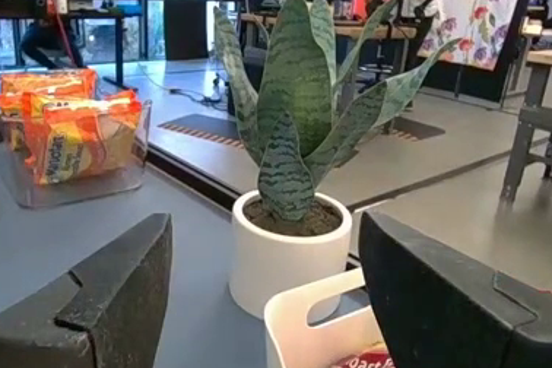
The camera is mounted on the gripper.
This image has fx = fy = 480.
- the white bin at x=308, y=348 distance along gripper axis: 129 mm.
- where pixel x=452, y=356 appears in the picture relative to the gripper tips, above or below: Below.
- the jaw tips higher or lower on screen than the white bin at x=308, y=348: Higher.
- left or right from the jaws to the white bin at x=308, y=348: Right.
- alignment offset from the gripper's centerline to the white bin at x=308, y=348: 35 mm to the right, 152 mm down.
